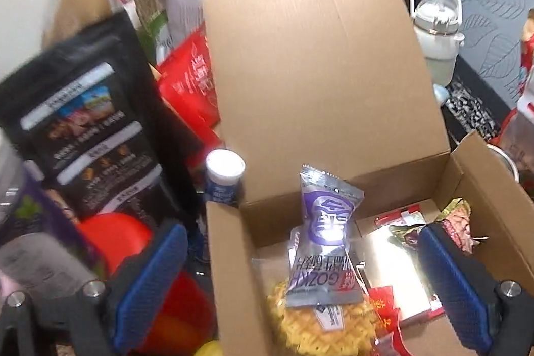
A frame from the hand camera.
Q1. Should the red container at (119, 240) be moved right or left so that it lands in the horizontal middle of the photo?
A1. right

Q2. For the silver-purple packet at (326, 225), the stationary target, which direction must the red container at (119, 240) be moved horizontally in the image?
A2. right

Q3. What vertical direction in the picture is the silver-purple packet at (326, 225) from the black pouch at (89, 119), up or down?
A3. down

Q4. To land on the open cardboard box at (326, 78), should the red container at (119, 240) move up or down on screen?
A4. up

